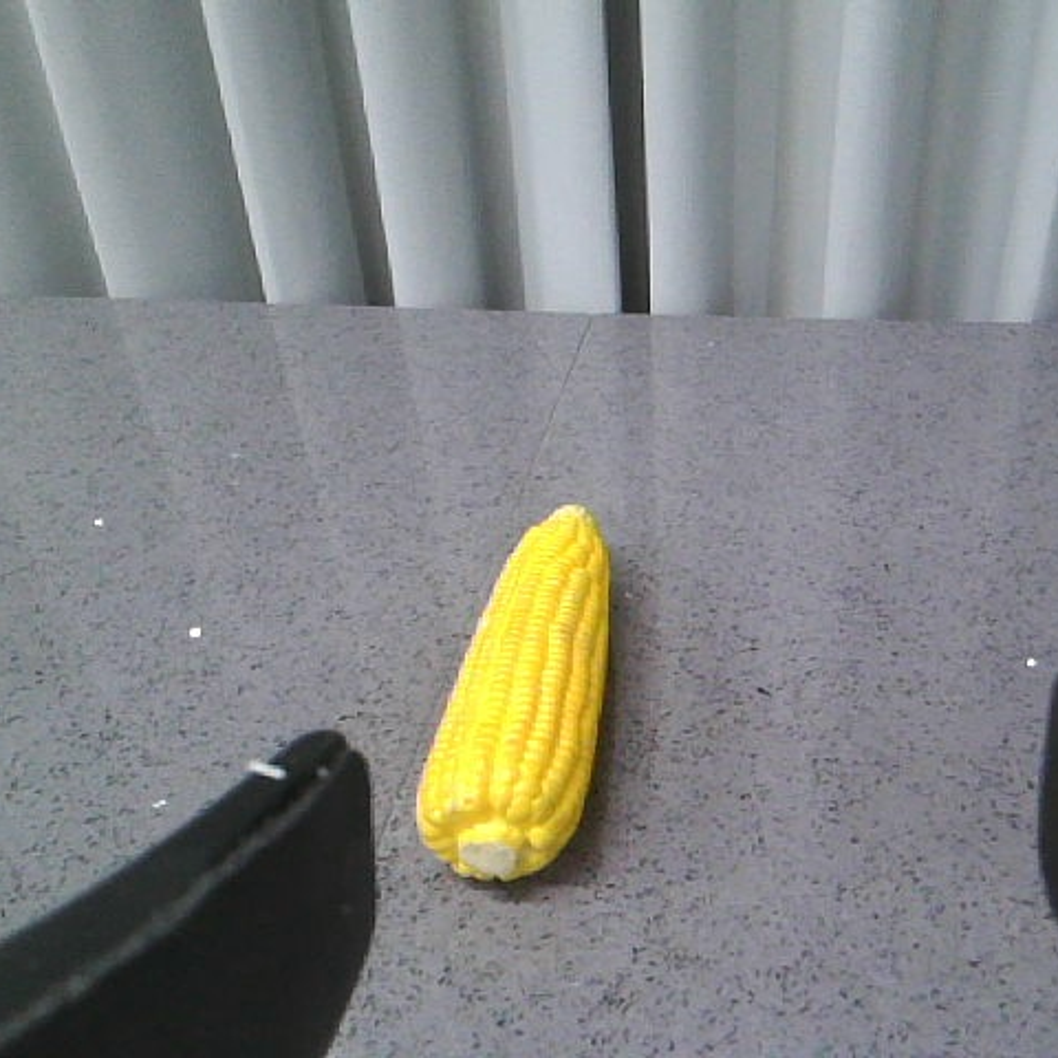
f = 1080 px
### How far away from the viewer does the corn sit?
34.8 cm

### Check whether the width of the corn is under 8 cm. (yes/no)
Yes

